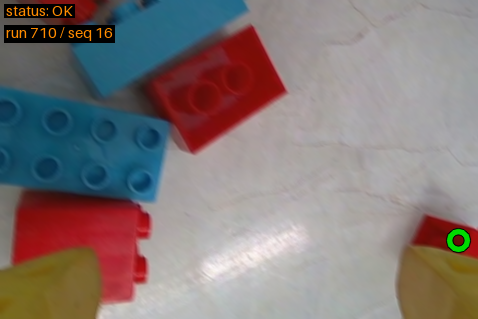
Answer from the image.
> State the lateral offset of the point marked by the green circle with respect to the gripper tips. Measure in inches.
4.3 inches to the right
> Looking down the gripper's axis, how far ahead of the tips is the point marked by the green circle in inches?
about 3.8 inches
